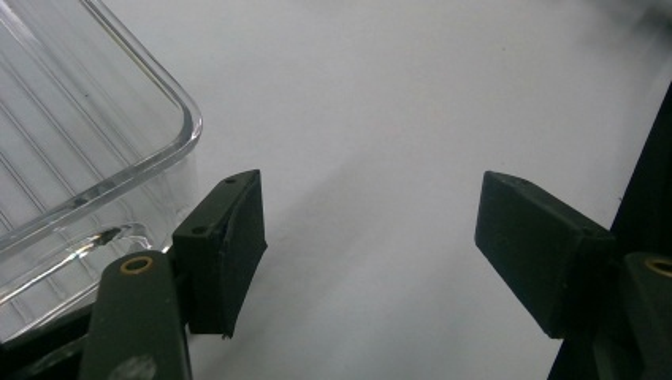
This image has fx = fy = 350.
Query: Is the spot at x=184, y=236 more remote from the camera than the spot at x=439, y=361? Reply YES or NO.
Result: NO
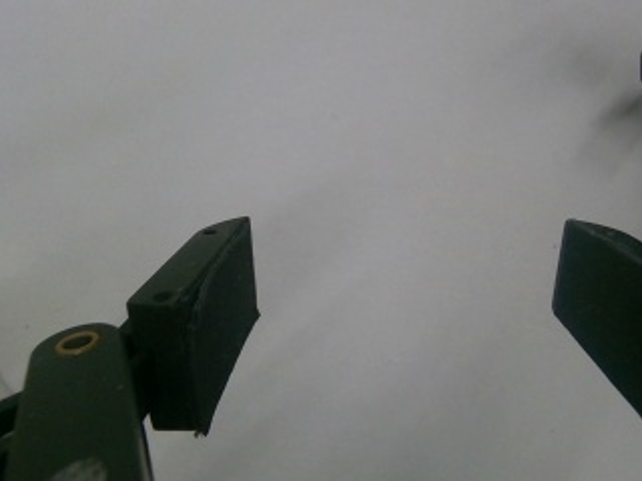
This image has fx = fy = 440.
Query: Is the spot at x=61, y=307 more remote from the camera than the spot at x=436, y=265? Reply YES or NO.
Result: NO
